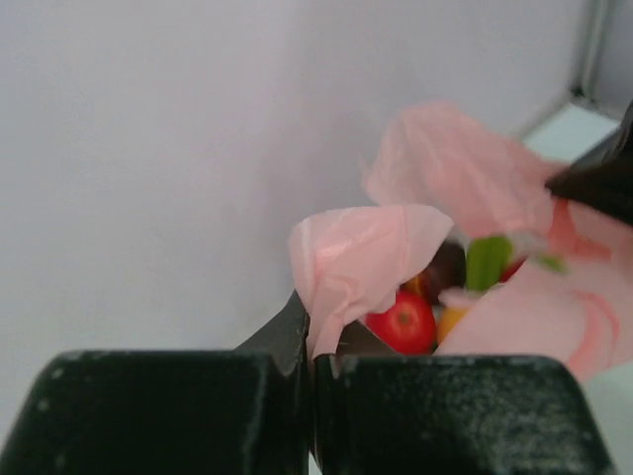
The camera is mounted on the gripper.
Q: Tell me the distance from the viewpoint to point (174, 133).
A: 38.0 cm.
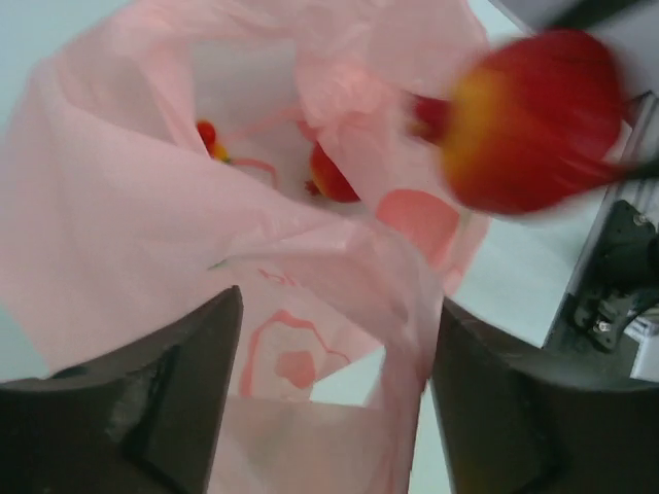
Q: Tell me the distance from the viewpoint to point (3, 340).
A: 30.6 cm.
